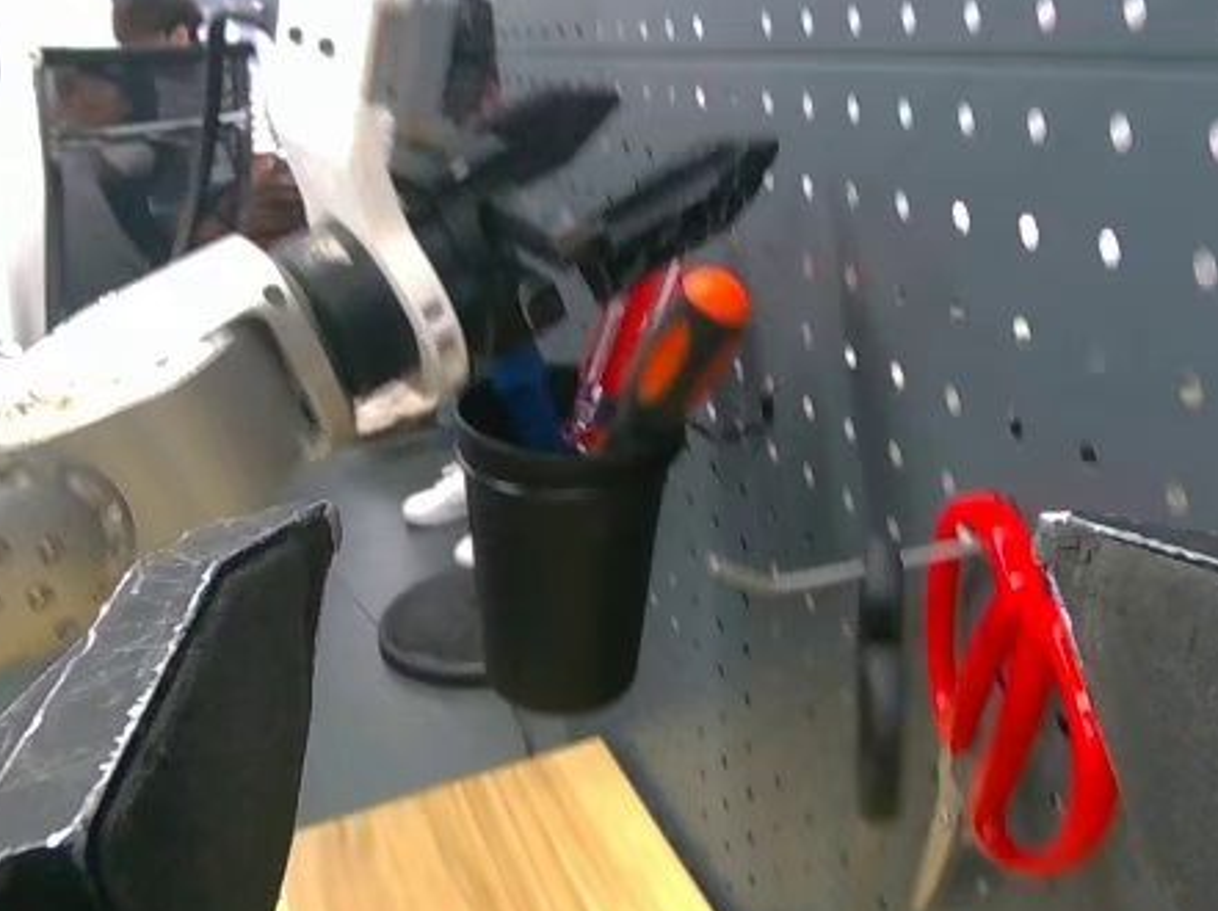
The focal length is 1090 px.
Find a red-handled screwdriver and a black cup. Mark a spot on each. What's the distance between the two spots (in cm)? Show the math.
Red-handled screwdriver: pixel (694, 335), depth ≈ 34.1 cm
Black cup: pixel (559, 520), depth ≈ 37.3 cm
Gap across the image ≈ 7.5 cm
Depth gap = 37.3 - 34.1 = 3.2 cm
Distance = √(gap across the image² + depth gap²) = √(7.5² + 3.2²) = 8.2 cm
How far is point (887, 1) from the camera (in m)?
0.29
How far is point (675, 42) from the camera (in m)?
0.42
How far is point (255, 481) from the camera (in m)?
0.27
